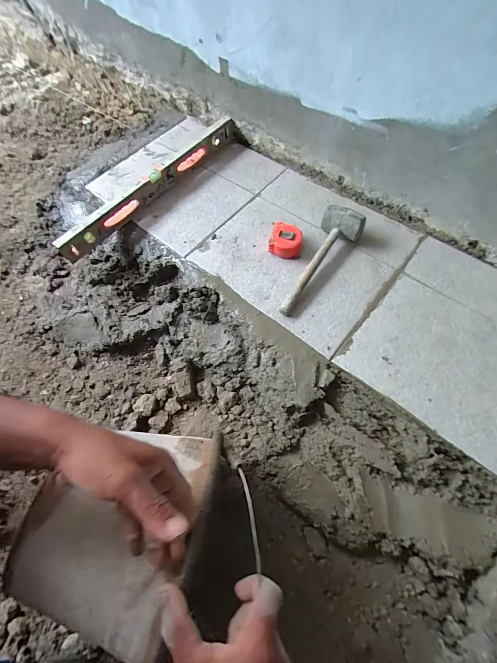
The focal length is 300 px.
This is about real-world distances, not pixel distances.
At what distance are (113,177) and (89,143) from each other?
12.03 inches

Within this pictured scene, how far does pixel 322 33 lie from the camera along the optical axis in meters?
0.565

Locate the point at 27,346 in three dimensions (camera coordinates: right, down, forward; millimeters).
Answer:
(-518, 36, 707)

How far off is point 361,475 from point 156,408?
41.5 centimetres

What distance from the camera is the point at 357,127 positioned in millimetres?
654

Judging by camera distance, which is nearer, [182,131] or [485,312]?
[485,312]

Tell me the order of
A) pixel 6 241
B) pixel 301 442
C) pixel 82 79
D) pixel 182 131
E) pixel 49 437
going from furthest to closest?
pixel 82 79
pixel 182 131
pixel 6 241
pixel 301 442
pixel 49 437

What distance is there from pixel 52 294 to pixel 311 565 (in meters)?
0.793

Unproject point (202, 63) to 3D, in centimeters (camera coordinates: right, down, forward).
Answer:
(-12.3, -71.6, 80.8)

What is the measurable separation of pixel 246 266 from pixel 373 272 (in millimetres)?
283

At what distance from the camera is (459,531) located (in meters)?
0.477

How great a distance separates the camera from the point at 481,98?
488mm

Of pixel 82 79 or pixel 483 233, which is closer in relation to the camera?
pixel 483 233

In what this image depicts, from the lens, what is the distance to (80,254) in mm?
727

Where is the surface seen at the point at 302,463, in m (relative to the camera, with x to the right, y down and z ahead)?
(0.097, 0.237, 0.543)

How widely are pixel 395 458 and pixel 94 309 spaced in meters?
0.700

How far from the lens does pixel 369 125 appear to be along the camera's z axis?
62.8 cm

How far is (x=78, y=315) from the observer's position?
2.331 ft

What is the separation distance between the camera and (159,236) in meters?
0.751

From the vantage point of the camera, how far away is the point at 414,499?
50.9 cm

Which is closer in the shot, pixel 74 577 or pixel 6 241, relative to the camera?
pixel 74 577

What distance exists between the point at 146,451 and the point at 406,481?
0.465 m

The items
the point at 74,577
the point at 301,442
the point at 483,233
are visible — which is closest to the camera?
the point at 74,577
